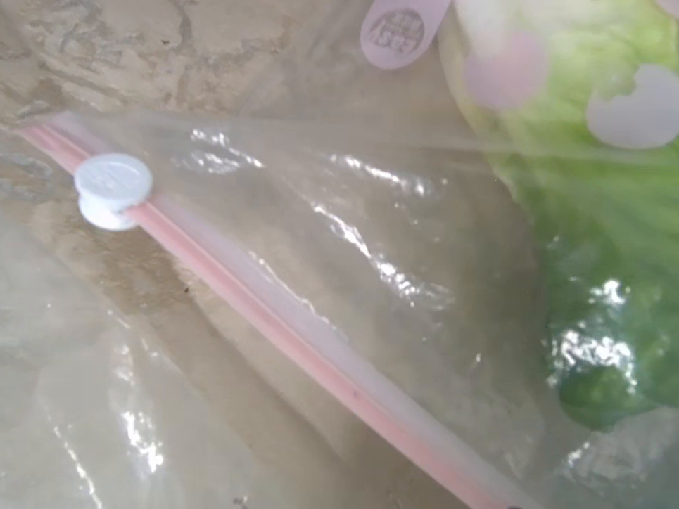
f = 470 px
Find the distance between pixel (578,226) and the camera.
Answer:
14.1 centimeters
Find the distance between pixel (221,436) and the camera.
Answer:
14.6 centimeters
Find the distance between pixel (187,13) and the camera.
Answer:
18.7 centimeters
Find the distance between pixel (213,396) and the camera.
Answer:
14.9 centimeters
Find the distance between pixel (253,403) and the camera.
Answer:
15.1 centimeters
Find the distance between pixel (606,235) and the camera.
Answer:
13.8 centimeters
